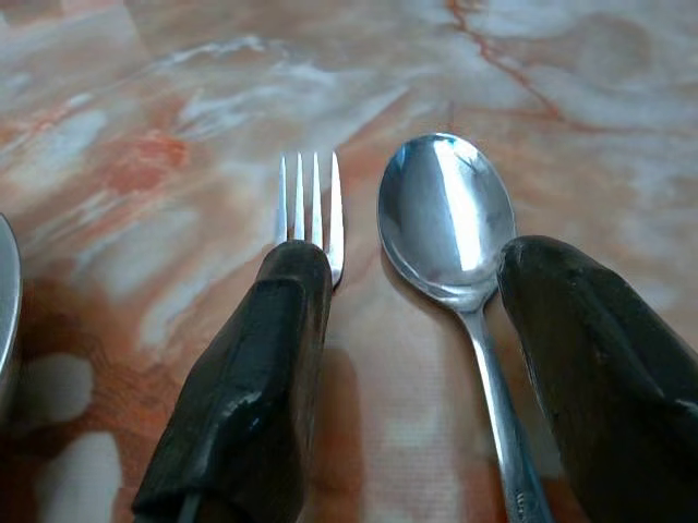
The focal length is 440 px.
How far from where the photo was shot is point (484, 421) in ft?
0.351

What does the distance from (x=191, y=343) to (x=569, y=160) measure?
0.146m

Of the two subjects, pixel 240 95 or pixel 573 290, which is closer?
pixel 573 290

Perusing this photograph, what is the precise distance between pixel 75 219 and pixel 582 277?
0.183 m

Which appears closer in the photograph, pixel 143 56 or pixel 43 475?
pixel 43 475

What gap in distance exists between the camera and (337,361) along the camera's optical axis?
0.399 feet

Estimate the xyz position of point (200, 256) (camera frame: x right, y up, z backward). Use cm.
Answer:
(-5.1, 0.0, -15.4)

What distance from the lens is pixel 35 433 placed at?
11.9cm

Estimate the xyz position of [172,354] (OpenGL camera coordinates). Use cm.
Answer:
(-5.1, -2.9, -13.0)

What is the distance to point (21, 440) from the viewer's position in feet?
0.388

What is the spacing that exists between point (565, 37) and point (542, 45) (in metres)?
0.013

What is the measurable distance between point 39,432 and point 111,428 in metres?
0.020

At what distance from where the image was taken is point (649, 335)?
0.200 feet

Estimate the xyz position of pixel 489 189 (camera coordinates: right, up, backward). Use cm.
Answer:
(4.3, 2.0, -13.1)

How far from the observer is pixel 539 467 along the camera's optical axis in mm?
98

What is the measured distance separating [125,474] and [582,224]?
151mm

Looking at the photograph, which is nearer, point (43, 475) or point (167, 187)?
point (43, 475)

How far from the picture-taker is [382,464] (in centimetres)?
10.4

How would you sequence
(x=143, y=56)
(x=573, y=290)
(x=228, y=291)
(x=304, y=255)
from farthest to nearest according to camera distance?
1. (x=143, y=56)
2. (x=228, y=291)
3. (x=304, y=255)
4. (x=573, y=290)

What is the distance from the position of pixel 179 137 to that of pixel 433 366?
6.24 inches

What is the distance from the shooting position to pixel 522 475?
9.4 cm

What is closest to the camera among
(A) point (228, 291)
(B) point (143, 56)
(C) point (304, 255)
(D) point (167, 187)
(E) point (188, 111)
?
(C) point (304, 255)

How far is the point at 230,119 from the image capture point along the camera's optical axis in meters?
0.209
